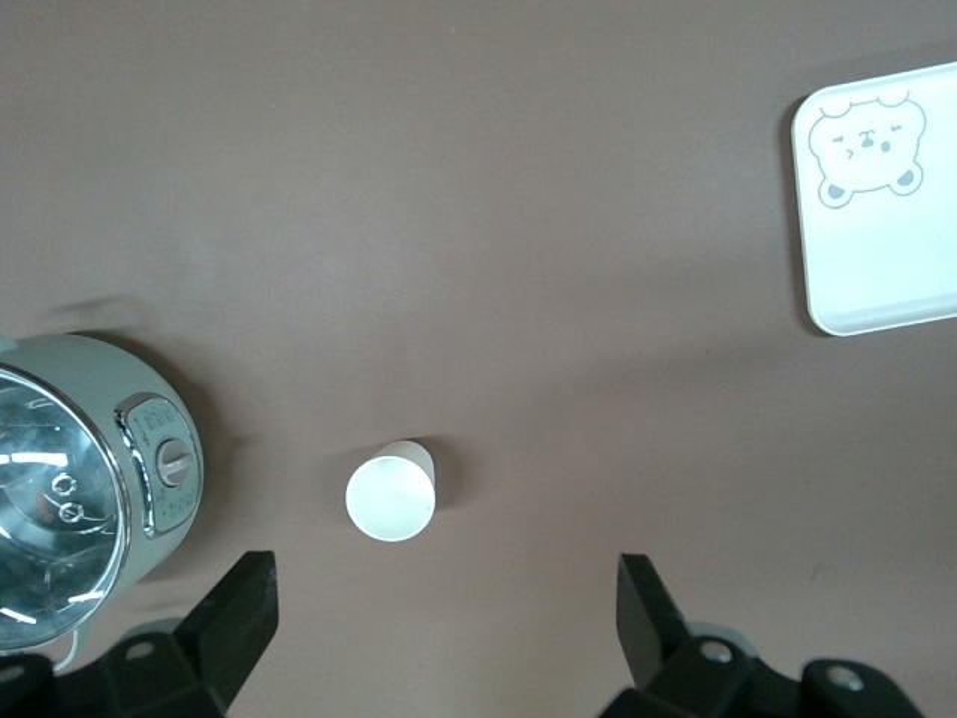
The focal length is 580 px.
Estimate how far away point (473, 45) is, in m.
0.512
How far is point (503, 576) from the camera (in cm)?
59.2
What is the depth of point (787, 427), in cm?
56.1
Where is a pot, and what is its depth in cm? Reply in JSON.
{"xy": [91, 494], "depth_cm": 51.2}
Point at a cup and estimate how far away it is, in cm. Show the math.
Position in the image: (392, 497)
Edge pixels: (346, 491), (435, 491)
Apparent size = 435 − 346 = 89 px
Physical size ≈ 7.2 cm
Depth = focal length × physical size / apparent size = 580 × 7.2 / 89 = 46.9 cm
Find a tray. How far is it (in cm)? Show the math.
Position in the image: (884, 208)
Edge pixels: (874, 78), (874, 331)
Apparent size = 331 − 78 = 253 px
Physical size ≈ 22.4 cm
Depth = focal length × physical size / apparent size = 580 × 22.4 / 253 = 51.4 cm
